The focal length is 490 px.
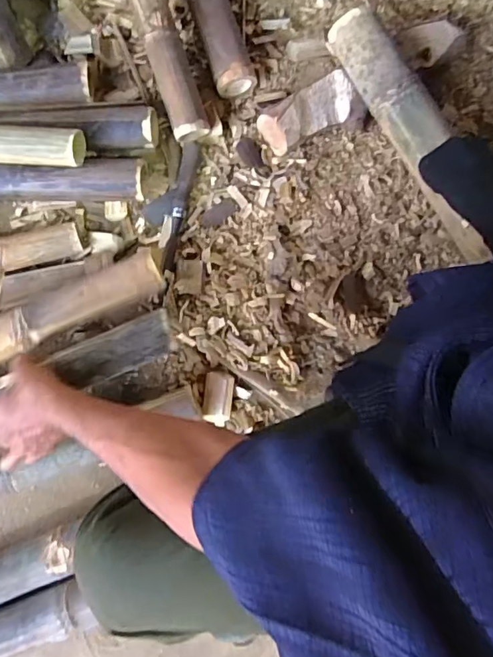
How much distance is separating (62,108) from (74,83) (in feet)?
0.127

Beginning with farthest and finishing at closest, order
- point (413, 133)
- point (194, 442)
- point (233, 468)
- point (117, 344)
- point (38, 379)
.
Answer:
point (413, 133) > point (117, 344) > point (38, 379) > point (194, 442) > point (233, 468)

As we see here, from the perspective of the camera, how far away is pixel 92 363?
584 mm

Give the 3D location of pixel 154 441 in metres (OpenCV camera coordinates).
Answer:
(-0.075, 0.089, 0.406)

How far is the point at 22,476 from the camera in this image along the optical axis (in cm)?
59.4

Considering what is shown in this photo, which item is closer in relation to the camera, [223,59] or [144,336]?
[144,336]

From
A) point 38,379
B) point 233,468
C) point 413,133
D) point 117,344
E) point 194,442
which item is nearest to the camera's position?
point 233,468

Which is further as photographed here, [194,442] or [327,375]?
[327,375]

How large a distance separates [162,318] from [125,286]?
0.063m

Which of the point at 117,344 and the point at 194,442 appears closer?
the point at 194,442

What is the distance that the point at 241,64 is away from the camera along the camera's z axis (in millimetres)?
666

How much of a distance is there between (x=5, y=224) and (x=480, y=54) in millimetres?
773

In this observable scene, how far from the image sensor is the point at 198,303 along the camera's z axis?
67.9cm

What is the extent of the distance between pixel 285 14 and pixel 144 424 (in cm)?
67.3

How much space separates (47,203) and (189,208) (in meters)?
0.203

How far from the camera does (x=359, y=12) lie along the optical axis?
63.1cm

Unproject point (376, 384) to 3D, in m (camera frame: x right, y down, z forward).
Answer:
(0.113, 0.046, 0.457)

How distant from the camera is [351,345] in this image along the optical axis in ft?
2.272

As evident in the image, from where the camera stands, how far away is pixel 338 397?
496 millimetres

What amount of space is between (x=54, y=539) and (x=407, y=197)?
65.0 centimetres

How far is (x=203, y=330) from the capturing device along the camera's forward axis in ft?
2.218

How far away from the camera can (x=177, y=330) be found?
0.677 meters

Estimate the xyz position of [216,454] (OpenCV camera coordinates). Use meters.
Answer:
(-0.024, 0.092, 0.381)
